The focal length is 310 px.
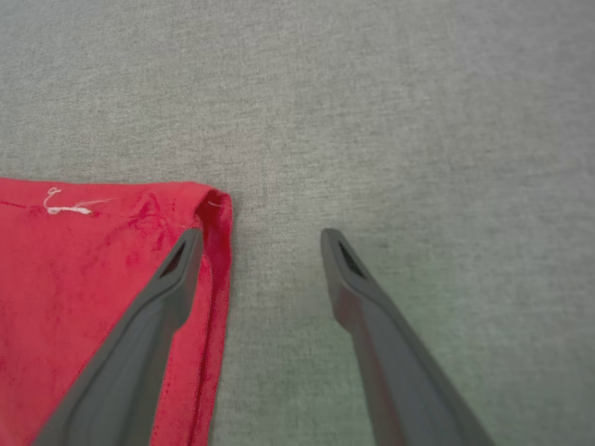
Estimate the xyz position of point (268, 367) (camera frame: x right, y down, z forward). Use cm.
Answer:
(-1.1, 5.5, 11.5)

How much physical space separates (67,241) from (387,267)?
0.142m

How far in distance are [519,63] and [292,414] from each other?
0.174m

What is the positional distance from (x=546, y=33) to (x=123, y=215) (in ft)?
0.685

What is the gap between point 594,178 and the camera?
0.416 ft

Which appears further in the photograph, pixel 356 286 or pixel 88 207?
pixel 88 207

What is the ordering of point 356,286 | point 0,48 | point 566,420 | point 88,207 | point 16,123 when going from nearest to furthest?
1. point 356,286
2. point 566,420
3. point 88,207
4. point 16,123
5. point 0,48

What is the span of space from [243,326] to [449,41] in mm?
157

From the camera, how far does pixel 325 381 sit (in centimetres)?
11.4

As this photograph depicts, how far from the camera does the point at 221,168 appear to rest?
0.136 metres

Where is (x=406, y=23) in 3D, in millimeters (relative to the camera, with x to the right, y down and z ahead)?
(53, -97, 152)

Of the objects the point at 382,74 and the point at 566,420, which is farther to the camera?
the point at 382,74

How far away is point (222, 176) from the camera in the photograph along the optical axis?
13.4cm

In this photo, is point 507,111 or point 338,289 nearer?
point 338,289

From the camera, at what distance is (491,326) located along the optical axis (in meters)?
0.116

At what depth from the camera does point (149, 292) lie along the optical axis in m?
0.075

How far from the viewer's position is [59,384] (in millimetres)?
115

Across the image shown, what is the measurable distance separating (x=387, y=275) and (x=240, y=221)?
0.204 ft

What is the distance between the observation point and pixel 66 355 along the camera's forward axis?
118 mm

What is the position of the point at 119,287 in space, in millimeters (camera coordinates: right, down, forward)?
(-77, 28, 123)

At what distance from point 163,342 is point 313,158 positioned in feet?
0.310

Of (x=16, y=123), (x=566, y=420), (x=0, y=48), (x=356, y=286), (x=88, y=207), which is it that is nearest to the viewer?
(x=356, y=286)

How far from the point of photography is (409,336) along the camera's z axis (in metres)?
0.071
